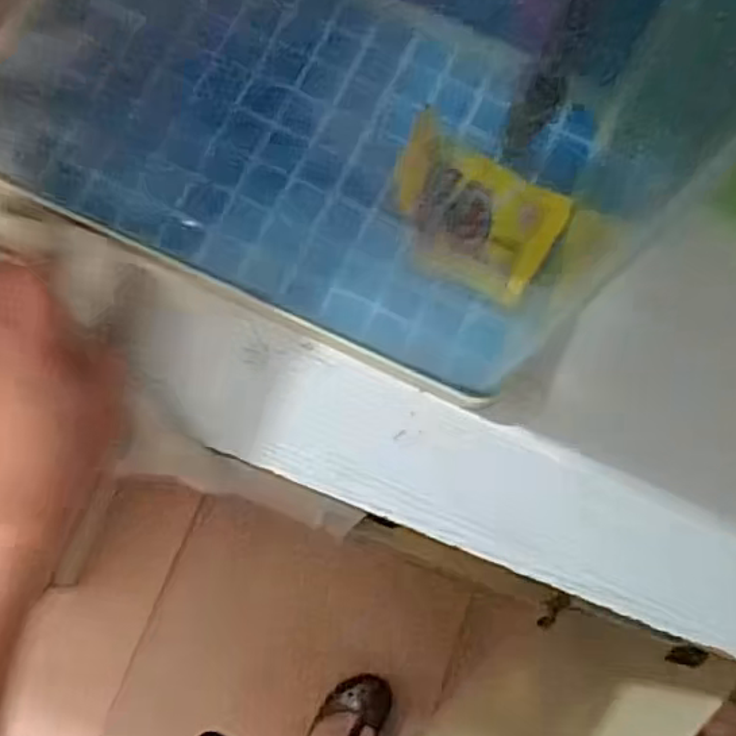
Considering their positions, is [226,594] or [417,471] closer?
[417,471]

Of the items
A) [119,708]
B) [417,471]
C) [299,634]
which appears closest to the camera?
[417,471]

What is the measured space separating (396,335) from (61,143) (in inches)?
9.42

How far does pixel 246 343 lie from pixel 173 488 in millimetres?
895

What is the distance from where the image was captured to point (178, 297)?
43.9 centimetres

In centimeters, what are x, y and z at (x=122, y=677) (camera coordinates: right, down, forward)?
(-40.9, 51.3, 122.5)

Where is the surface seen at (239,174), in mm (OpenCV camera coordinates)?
(-81, -121, 478)

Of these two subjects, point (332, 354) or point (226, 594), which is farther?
point (226, 594)

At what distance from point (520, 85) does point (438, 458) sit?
0.787 feet

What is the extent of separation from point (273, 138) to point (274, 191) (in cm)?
3.4

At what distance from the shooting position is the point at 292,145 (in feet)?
1.581

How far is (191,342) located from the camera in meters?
0.440

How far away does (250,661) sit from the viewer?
4.303 ft

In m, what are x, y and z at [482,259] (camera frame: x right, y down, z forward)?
(0.070, -0.066, 0.469)

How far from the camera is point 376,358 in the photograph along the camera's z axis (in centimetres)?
45.7

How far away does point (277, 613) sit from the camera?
1335 mm

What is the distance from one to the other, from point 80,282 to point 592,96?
0.326 m

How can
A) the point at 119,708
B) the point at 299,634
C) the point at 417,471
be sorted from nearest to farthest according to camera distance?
the point at 417,471 → the point at 119,708 → the point at 299,634

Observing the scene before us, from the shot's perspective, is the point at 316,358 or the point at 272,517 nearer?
the point at 316,358

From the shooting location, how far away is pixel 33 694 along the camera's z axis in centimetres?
114.0

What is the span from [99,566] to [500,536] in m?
0.962

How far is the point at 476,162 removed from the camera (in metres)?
0.478

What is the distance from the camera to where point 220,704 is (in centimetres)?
128.3
